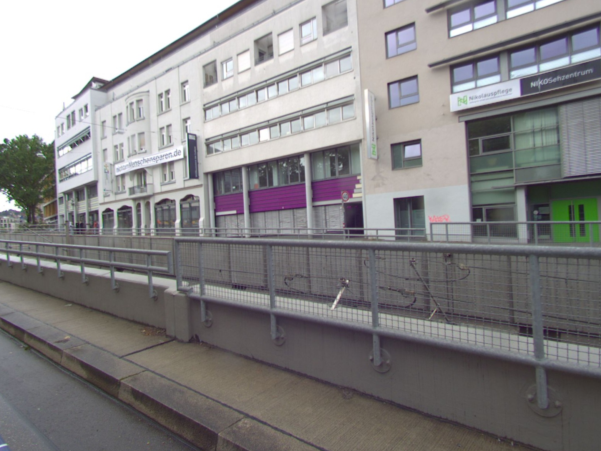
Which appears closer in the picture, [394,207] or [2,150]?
[394,207]

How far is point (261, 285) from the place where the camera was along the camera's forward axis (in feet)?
47.3

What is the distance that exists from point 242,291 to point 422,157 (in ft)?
43.7

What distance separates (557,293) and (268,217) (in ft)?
76.9

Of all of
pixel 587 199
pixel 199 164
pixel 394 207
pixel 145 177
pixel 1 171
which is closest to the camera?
pixel 587 199

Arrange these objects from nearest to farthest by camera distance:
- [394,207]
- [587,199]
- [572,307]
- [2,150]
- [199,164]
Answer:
[572,307] → [587,199] → [394,207] → [199,164] → [2,150]

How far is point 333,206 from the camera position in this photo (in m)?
27.0

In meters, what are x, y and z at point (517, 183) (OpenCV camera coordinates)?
(10.86, -2.04, 20.13)

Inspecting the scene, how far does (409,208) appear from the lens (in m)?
27.9

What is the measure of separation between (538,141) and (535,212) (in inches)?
143

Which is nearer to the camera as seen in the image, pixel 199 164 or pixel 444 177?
pixel 444 177

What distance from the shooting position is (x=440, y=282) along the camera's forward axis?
34.4ft

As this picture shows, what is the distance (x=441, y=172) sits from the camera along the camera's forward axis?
22.0 m

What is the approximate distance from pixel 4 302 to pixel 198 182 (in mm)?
28619

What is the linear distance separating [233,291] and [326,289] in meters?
4.64

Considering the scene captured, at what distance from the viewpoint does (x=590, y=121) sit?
1851 centimetres

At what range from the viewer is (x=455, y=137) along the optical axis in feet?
70.7

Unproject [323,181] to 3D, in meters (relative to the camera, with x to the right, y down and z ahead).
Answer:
(1.61, -3.01, 27.38)

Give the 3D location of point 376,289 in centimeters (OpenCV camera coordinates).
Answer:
(224, 186, 1166)

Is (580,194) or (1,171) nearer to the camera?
(580,194)

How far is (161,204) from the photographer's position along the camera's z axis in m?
39.3

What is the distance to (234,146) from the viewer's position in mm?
37081

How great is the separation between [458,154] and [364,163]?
549cm
